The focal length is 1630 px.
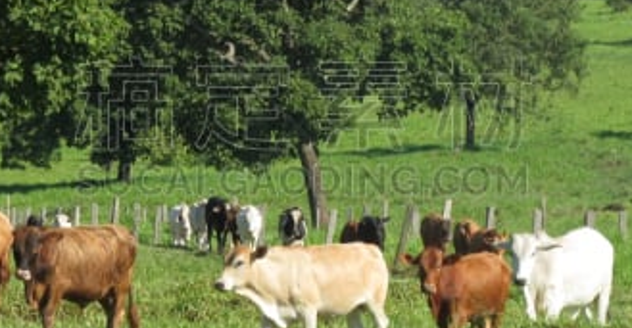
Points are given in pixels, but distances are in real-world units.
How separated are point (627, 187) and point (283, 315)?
3990cm

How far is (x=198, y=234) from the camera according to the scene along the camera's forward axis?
4208 cm

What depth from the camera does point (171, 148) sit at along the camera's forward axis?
44280mm

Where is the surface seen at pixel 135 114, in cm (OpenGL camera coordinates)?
(-501, 139, -4522)

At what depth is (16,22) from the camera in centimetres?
2371

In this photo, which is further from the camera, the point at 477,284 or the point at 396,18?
the point at 396,18

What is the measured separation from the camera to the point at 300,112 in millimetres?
43760

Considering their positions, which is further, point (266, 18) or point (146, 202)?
point (146, 202)

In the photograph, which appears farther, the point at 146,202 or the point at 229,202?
the point at 146,202

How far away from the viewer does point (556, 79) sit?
250 ft

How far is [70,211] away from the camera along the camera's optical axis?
49.7 meters

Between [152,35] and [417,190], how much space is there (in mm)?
18209

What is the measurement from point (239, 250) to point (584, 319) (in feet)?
17.7

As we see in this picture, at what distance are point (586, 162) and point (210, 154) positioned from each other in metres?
22.5

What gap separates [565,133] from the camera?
70.9 m

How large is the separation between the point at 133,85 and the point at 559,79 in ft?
107

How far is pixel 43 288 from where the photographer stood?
689 inches

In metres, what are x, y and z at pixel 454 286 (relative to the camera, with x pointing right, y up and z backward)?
(1.59, -1.41, -18.78)

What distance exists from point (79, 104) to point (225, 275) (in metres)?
28.5

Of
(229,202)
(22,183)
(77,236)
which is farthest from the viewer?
(22,183)

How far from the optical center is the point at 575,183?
192 ft

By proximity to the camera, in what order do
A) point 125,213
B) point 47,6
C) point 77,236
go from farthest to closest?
1. point 125,213
2. point 47,6
3. point 77,236

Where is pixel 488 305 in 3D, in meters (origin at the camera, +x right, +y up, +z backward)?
(2.01, -1.65, -19.04)
